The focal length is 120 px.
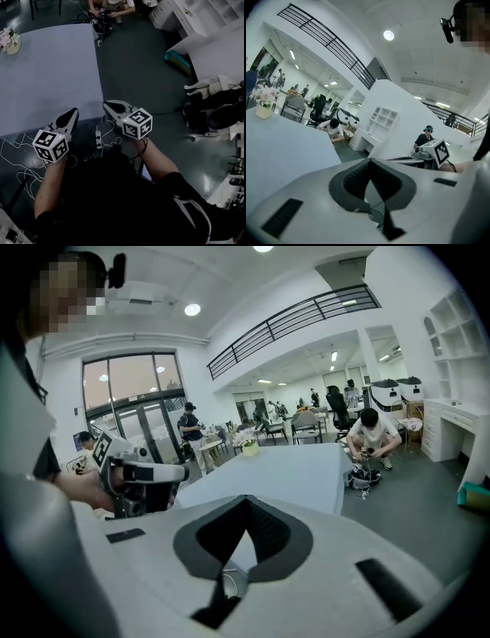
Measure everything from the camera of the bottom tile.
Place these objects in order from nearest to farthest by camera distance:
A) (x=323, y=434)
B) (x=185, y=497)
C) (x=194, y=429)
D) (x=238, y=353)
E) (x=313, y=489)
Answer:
(x=313, y=489) < (x=185, y=497) < (x=194, y=429) < (x=323, y=434) < (x=238, y=353)

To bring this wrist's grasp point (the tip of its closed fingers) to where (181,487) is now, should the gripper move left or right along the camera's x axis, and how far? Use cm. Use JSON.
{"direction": "left", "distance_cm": 143.3}

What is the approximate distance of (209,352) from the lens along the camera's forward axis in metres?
4.212

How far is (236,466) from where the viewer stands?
0.736 m

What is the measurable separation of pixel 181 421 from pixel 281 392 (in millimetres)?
5416

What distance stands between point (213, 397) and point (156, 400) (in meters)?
2.218

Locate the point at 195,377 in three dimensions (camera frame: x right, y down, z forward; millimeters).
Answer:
(-2067, -2435, 4090)

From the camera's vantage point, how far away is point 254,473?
582 mm

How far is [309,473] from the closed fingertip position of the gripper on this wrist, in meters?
0.433

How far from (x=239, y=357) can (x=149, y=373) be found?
3.268 metres

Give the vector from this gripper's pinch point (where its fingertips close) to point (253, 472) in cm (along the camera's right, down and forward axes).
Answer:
(4.1, 12.6, 48.7)

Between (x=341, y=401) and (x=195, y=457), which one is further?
(x=195, y=457)

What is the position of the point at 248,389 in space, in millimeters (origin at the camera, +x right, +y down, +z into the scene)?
(57, -2574, 5847)

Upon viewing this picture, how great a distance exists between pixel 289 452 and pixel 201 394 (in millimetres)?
4562

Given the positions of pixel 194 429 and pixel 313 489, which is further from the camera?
pixel 194 429

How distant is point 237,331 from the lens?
315.4 cm

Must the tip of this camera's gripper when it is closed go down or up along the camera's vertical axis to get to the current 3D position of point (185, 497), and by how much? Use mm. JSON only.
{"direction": "down", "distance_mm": 251}

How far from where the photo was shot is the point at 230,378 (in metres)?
4.010

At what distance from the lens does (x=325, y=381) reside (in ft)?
17.250

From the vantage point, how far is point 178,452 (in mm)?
3818

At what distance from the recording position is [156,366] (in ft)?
10.525

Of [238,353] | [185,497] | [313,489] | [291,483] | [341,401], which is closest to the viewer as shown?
[313,489]

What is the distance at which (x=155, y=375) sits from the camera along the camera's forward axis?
10.496 feet

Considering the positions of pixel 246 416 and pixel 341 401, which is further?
pixel 246 416

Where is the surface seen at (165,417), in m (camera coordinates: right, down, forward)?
(-2.857, -0.739, 3.532)

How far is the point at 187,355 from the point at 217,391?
6.411ft

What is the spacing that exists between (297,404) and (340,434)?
4087mm
